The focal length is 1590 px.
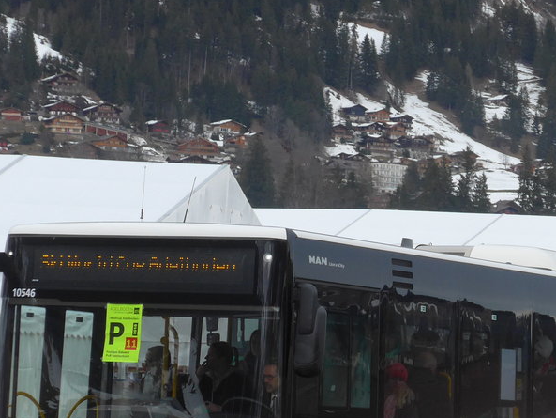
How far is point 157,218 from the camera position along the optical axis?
26535mm

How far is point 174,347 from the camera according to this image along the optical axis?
32.9ft

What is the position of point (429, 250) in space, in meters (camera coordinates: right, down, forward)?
(1.16, 0.31, 12.12)

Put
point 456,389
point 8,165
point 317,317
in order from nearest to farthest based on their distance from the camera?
point 317,317 → point 456,389 → point 8,165

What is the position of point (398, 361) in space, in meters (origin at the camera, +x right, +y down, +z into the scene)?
(0.83, 1.06, 11.01)

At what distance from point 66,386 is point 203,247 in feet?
4.06

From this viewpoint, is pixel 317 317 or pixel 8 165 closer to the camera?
pixel 317 317

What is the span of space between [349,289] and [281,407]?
3.78ft

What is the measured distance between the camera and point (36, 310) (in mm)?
10487

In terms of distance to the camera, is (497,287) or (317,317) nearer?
(317,317)

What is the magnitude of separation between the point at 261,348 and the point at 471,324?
8.25ft

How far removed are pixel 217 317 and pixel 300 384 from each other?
2.22 ft

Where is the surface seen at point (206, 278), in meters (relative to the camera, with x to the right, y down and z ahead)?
(-0.45, 0.44, 10.09)

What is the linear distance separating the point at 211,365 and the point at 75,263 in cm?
120

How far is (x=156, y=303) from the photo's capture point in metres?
10.1

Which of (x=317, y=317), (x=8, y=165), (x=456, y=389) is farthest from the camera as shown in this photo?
(x=8, y=165)

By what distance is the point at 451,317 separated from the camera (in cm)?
1171

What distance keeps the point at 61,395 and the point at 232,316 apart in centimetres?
122

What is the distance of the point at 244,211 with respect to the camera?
98.1ft

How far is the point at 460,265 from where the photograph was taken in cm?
1195

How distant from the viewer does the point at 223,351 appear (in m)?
9.95

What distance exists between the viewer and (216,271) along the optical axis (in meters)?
10.1
